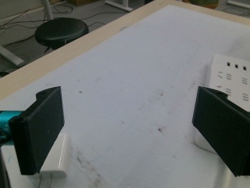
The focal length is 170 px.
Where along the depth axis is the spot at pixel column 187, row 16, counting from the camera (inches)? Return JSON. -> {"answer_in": 22.8}
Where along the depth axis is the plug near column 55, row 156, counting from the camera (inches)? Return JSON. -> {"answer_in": 8.1}
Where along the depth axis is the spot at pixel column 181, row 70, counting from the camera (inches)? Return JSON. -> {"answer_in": 14.6}
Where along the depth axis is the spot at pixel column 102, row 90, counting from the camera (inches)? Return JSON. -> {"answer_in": 12.5}
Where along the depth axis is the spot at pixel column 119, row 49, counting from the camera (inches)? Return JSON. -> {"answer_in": 16.4}
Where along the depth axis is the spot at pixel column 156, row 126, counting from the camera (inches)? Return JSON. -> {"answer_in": 10.6}
